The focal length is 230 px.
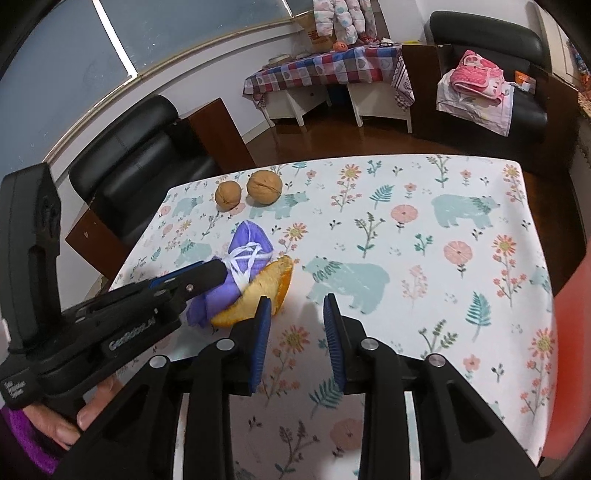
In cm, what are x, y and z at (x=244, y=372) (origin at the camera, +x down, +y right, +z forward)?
(4.5, -1.8, 6.9)

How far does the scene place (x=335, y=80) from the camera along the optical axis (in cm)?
108.2

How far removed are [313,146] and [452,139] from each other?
2.784 ft

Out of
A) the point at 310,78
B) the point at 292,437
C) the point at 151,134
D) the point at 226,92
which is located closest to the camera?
the point at 292,437

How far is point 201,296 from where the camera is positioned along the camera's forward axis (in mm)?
157

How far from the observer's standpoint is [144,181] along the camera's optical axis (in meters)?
1.048

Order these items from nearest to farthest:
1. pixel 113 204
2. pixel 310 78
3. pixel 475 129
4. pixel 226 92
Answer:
1. pixel 475 129
2. pixel 113 204
3. pixel 310 78
4. pixel 226 92

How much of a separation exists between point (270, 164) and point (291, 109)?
22.78 inches

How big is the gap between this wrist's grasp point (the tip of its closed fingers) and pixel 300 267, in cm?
5.4

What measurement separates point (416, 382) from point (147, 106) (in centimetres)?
161.1

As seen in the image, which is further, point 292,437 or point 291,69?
point 291,69

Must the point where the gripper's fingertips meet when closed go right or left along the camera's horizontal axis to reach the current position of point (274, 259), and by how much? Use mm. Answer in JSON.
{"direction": "left", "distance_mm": 20}

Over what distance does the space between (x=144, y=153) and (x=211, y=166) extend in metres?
0.559

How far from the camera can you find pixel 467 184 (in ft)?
0.531

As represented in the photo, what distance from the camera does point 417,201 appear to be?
0.177 m

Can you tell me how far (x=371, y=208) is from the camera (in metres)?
0.191

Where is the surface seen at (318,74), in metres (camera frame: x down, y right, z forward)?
(-1.040, 0.137, 1.117)

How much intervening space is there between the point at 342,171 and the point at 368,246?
3.76 inches

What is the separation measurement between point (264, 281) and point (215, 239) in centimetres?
11.0

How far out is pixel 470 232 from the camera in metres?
0.140

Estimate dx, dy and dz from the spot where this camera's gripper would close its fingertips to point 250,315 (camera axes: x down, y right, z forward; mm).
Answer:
(12, -32, 18)

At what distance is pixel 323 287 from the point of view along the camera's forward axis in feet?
0.534

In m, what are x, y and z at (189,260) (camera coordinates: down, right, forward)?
(0.019, -0.120, 0.236)

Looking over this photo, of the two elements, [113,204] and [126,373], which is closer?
[126,373]

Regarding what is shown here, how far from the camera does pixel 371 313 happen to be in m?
0.138

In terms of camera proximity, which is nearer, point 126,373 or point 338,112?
point 126,373

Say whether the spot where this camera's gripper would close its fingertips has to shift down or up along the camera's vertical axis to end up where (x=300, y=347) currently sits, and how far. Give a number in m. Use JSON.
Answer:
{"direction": "down", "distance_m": 0.032}
